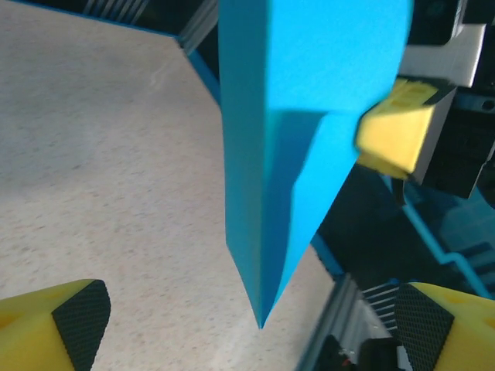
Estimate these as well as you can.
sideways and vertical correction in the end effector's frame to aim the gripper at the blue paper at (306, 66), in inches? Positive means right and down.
+0.8, -2.4

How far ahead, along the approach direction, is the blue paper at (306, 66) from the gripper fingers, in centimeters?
5.9

